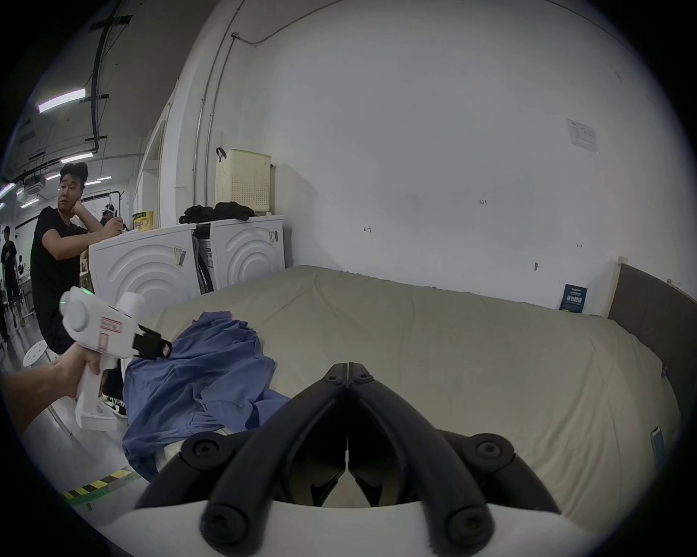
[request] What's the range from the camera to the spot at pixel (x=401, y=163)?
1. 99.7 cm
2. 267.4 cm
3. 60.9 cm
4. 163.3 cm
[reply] 1
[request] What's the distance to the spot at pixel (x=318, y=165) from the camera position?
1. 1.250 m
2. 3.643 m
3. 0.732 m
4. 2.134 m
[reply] 1
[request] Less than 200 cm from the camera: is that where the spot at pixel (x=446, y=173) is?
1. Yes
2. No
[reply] 1
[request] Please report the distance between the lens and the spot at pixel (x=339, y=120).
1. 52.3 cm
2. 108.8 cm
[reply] 2
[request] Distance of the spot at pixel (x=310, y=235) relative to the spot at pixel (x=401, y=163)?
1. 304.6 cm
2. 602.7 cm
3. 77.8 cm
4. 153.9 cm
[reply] 3
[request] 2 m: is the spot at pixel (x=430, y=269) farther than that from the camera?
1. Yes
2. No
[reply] 2
